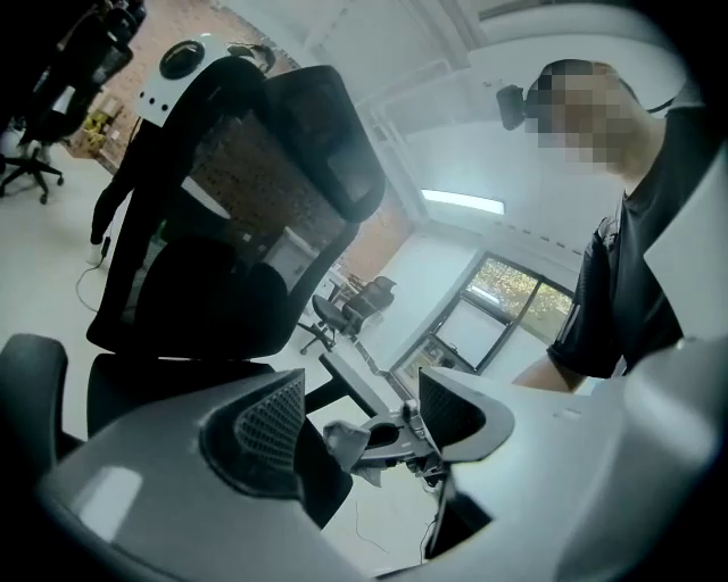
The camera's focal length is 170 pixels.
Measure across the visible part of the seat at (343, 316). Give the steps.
Real size ~ 111.3 cm
Opposite edges: (304, 328), (393, 301)
Size in pixels = sqrt((393 - 304)**2 + (328 - 301)**2) = 93 px
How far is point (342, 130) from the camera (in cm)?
27.4
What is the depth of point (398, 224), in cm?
313.7
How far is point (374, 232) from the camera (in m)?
2.932
